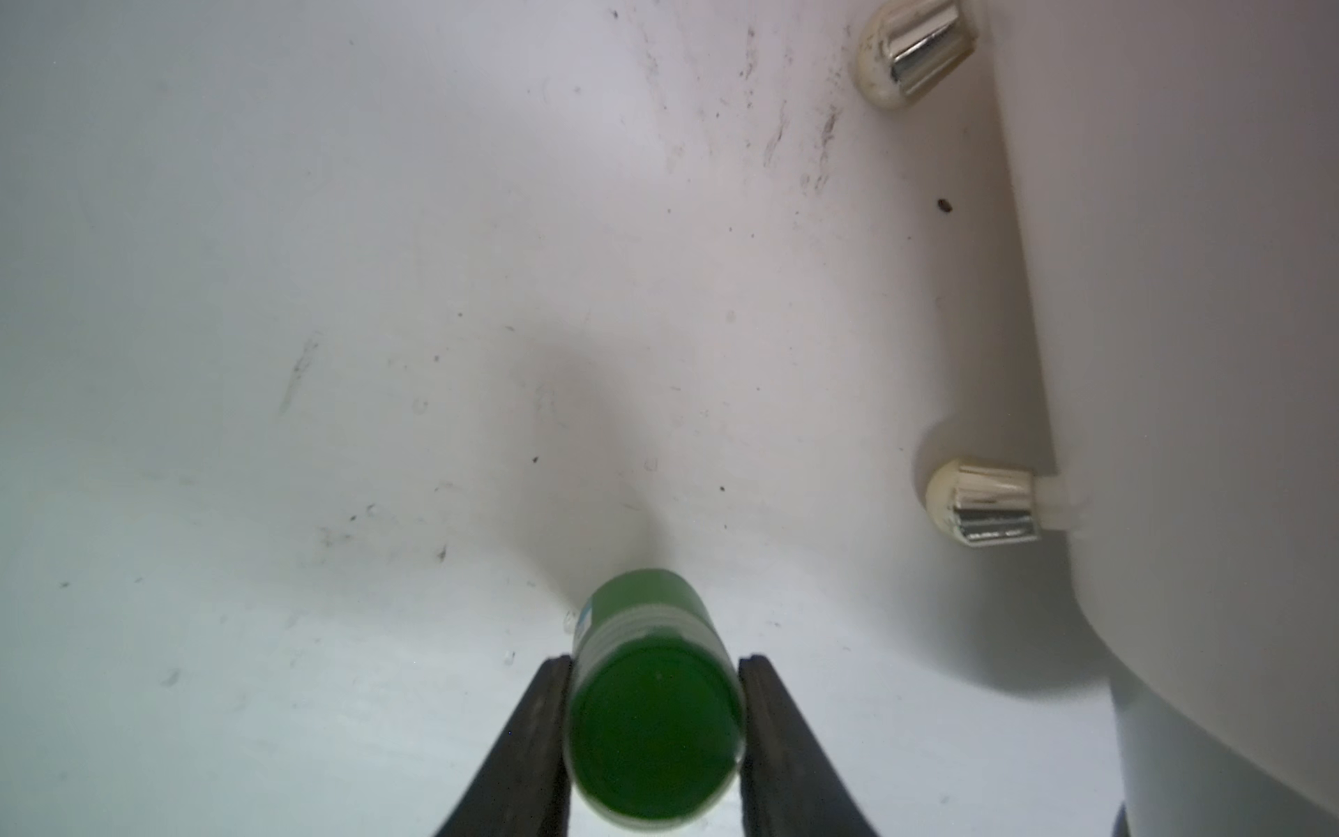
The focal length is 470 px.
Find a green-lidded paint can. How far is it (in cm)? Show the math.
Position in the image: (657, 695)
Opposite edges: (569, 698), (743, 698)
Size in the image = 743 - 569 = 174 px
True size ≈ 2.8 cm
Depth = focal length * true size / size in the image = 470 * 2.8 / 174 = 7.6 cm
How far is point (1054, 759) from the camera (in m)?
0.16
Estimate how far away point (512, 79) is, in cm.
11.9
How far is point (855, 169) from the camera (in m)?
0.14
